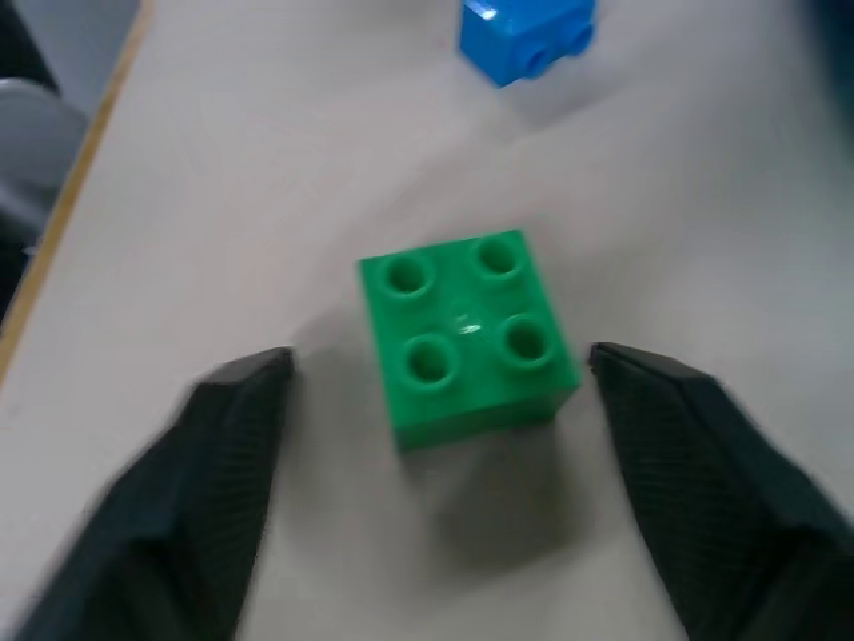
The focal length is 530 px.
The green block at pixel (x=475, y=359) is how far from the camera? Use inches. 3.5
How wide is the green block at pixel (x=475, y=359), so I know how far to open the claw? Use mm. 31
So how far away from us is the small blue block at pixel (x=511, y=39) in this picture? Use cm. 13.1
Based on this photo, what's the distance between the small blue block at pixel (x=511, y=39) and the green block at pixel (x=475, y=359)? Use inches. 3.5
